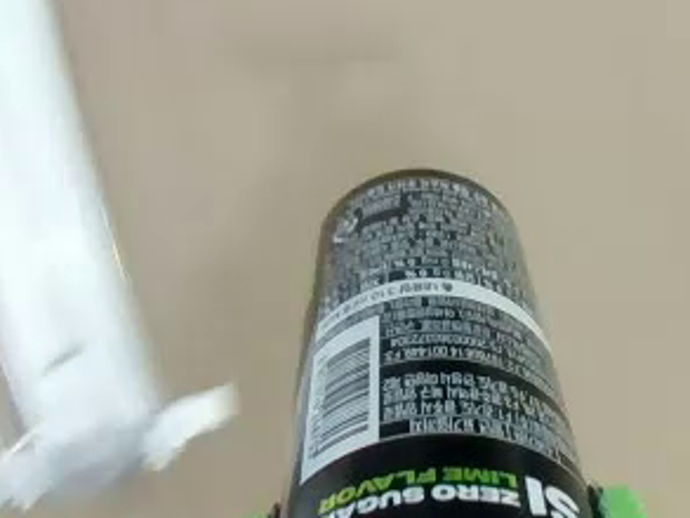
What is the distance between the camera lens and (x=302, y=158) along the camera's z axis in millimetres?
420

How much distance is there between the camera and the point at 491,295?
0.159 meters

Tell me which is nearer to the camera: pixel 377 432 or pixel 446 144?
pixel 377 432

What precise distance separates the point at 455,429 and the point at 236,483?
0.339 m

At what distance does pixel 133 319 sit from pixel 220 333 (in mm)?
45

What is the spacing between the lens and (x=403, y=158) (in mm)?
422

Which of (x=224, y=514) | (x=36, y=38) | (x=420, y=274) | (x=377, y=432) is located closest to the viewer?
(x=377, y=432)

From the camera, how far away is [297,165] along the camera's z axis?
1.380ft

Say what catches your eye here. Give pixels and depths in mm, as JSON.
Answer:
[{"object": "black lime-rimmed can", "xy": [439, 453], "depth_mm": 121}]

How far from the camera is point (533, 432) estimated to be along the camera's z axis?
0.128 metres

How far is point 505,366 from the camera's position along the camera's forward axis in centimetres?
14.1

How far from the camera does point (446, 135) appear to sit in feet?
1.381

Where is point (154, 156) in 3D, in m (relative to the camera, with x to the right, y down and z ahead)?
(-0.095, -0.051, 0.417)

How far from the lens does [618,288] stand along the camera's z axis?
435mm

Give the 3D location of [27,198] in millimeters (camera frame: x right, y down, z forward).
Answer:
(-161, -31, 412)

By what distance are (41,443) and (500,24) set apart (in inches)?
12.70

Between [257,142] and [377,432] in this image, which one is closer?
[377,432]

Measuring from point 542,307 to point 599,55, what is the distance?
5.29 inches
